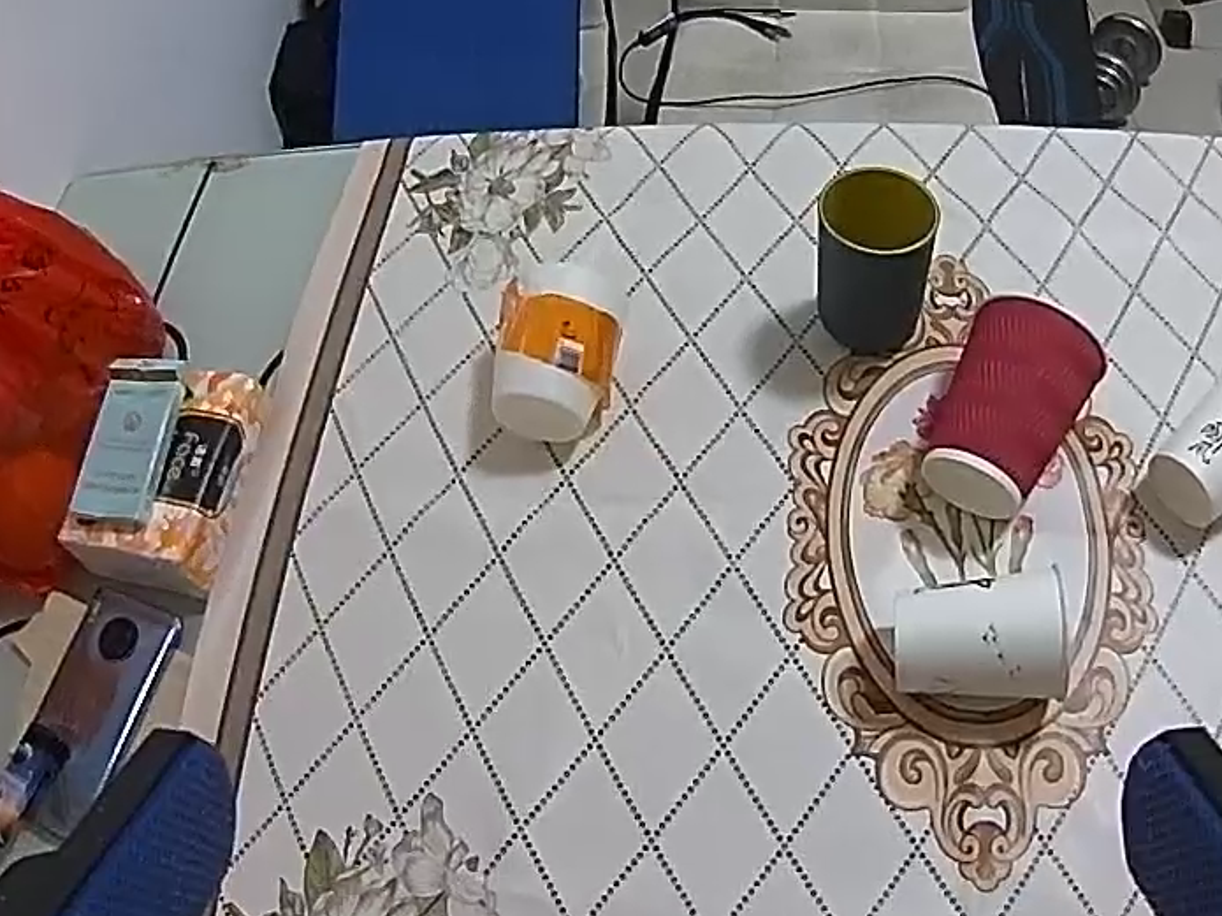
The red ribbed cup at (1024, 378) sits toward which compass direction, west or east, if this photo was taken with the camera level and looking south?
west
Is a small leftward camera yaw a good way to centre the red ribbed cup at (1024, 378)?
no
